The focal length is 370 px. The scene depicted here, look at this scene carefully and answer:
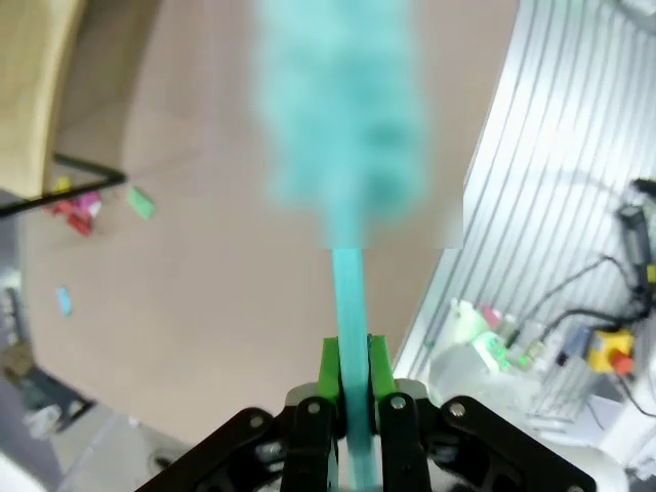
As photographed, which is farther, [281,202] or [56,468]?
[56,468]

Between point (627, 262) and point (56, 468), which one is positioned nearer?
point (627, 262)

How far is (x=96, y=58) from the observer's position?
0.375 m

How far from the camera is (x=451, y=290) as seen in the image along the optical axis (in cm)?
58.3

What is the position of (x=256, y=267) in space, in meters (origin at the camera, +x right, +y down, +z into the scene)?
(-0.091, 0.018, 0.442)

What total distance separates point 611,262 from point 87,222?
859 mm

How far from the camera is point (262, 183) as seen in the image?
1.357 feet

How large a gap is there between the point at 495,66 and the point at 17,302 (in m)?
2.384

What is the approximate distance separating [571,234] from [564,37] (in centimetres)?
33.6

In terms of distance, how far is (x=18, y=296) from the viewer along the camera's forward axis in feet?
5.111

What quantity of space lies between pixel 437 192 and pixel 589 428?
717mm

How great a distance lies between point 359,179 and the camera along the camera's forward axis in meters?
0.108

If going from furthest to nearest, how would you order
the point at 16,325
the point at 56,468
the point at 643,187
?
the point at 56,468, the point at 16,325, the point at 643,187

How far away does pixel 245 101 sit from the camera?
38.7cm

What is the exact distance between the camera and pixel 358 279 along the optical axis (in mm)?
118

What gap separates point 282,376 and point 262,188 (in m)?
0.253

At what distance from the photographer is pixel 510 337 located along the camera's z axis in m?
0.559

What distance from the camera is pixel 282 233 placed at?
0.429 meters

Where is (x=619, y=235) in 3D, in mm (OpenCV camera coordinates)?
(520, -30, 530)

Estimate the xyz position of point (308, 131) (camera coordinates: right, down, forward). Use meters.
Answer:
(-0.007, -0.035, 0.105)

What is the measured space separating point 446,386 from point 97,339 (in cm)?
55.9

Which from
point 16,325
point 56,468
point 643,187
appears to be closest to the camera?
point 643,187

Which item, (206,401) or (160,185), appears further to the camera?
(206,401)
